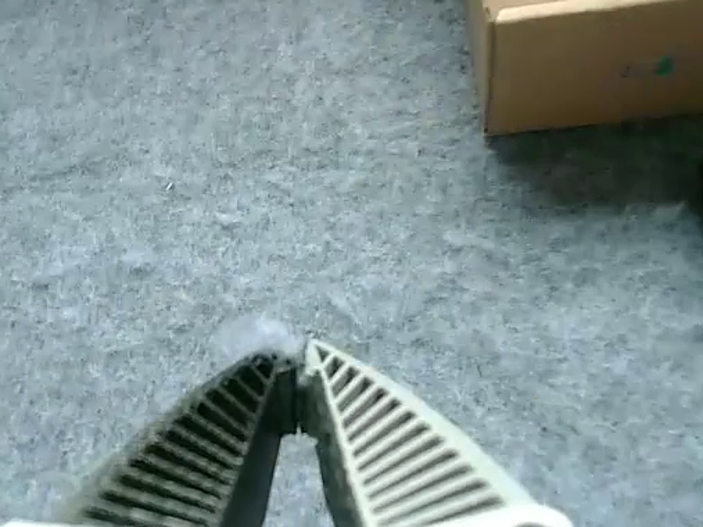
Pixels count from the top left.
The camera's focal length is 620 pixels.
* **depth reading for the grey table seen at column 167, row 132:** 22.1 centimetres
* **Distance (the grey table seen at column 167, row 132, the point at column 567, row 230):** 13.9 centimetres
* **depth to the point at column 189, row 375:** 18.4 centimetres
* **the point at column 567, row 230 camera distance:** 18.3 centimetres
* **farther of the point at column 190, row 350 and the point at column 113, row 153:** the point at column 113, row 153
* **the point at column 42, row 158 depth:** 22.5 centimetres
